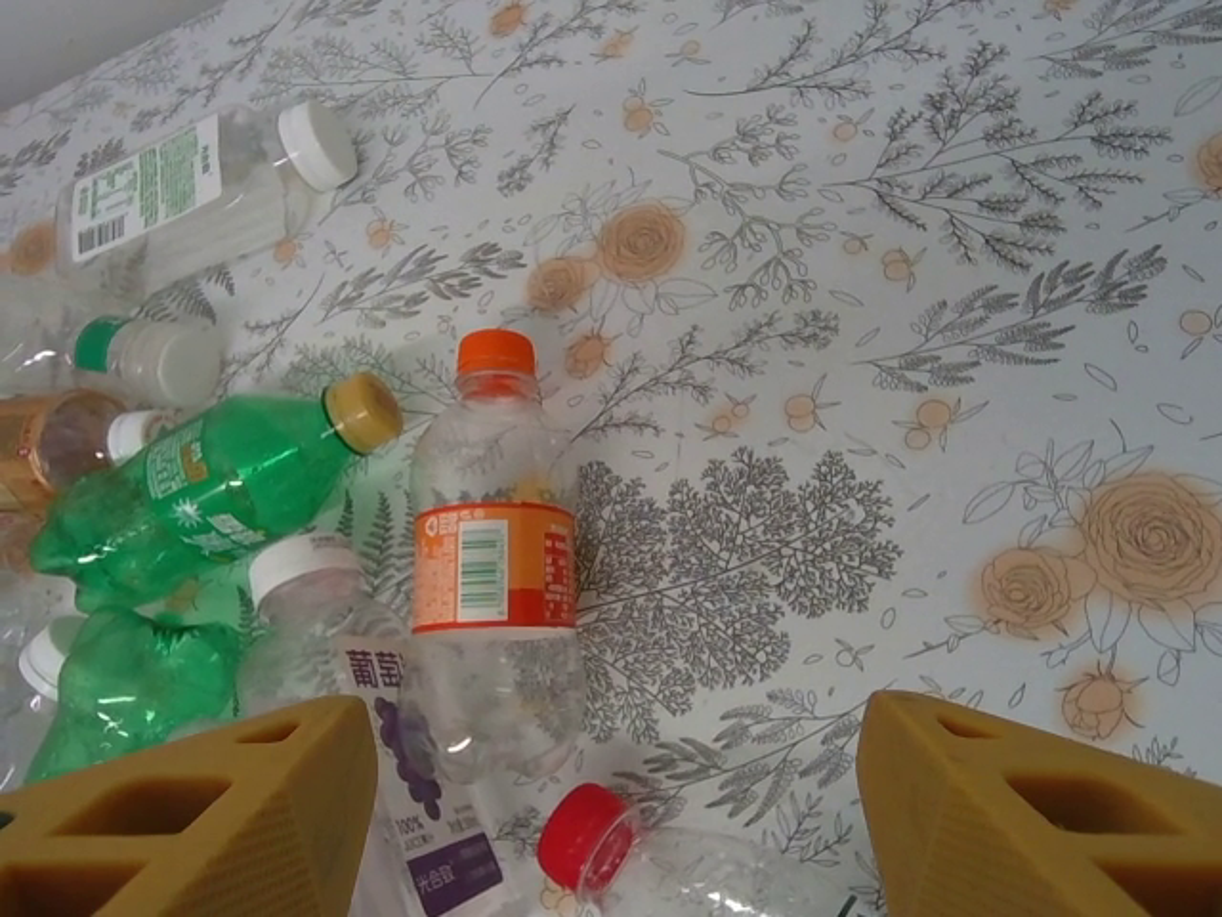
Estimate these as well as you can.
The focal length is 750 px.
The depth of the white-capped bottle at <210, 195> relative to the orange-capped bottle at <493, 616>, from the camera's perspective: farther.
In this shot, the vertical image direction of the orange-capped bottle at <493, 616> with respect to the green bottle at <243, 476> is down.
Vertical direction of the green bottle at <243, 476> from the white-capped bottle at <210, 195> in the frame: down
the way the green bottle at <243, 476> has to move sideways to be horizontally centred in the shot: right.
